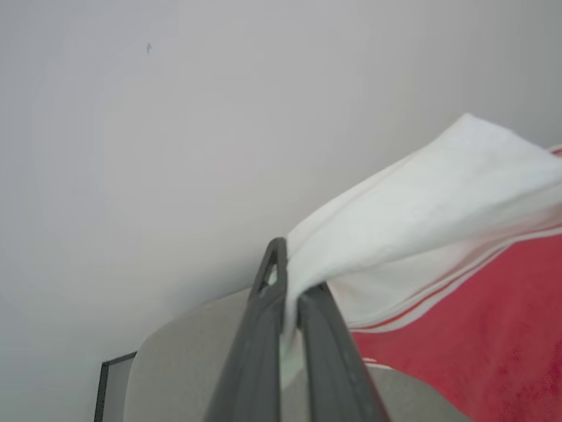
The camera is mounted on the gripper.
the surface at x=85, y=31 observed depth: 27.7 centimetres
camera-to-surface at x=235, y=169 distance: 42.0 centimetres
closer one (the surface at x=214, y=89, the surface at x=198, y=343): the surface at x=214, y=89
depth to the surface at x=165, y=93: 33.1 centimetres
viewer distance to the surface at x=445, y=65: 34.0 centimetres
